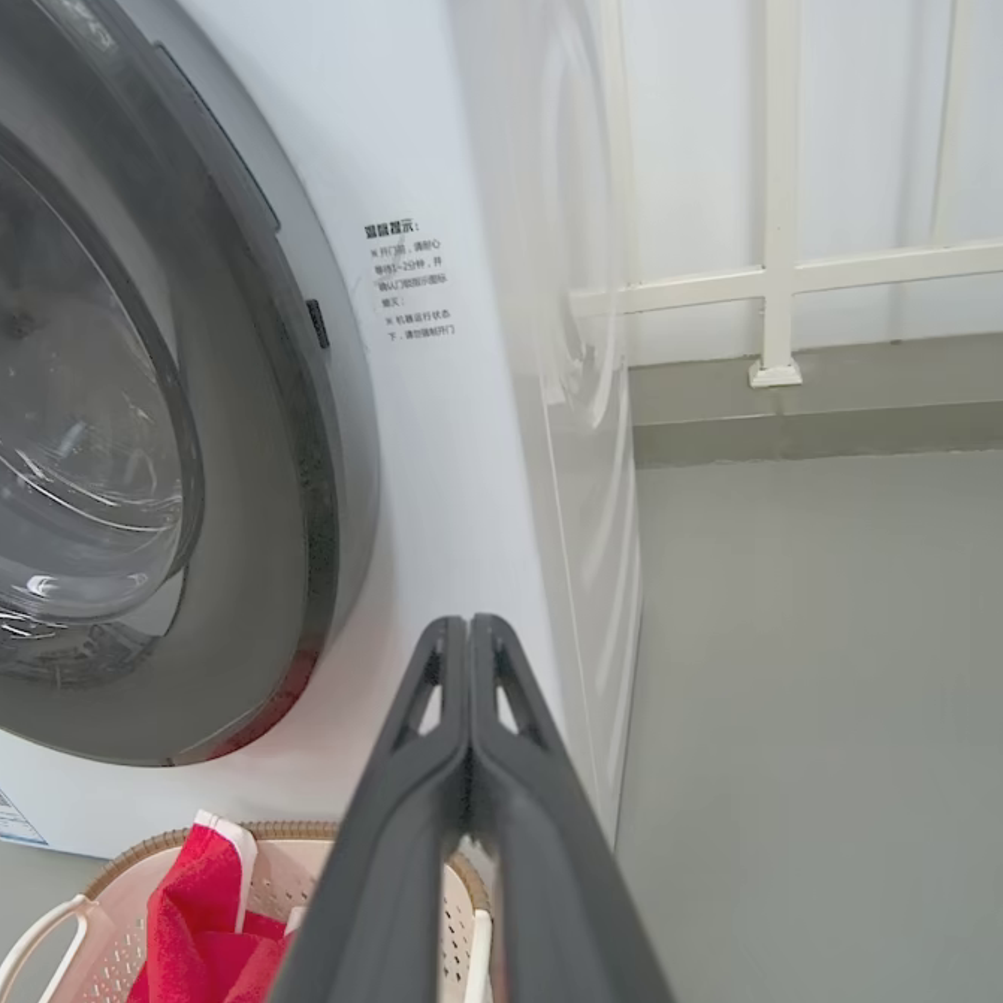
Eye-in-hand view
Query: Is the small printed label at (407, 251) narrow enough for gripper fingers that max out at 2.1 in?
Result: Yes
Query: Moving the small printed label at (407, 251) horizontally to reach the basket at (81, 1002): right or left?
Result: Left
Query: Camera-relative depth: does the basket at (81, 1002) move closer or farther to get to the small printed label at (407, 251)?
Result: Closer
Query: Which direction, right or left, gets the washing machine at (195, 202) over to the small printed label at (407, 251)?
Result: Right
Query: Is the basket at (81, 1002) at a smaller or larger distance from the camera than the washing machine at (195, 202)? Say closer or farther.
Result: Farther
